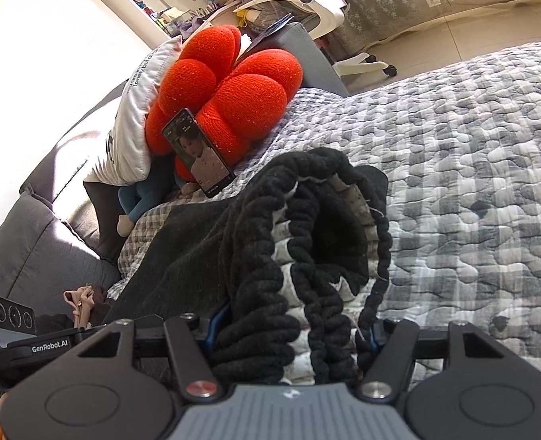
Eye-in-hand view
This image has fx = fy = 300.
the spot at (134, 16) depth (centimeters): 114.4
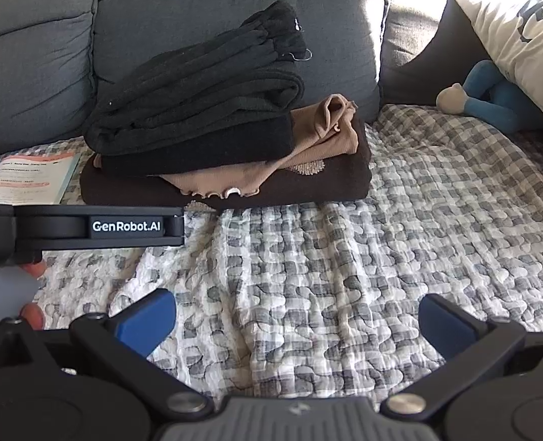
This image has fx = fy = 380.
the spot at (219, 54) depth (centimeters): 37.4
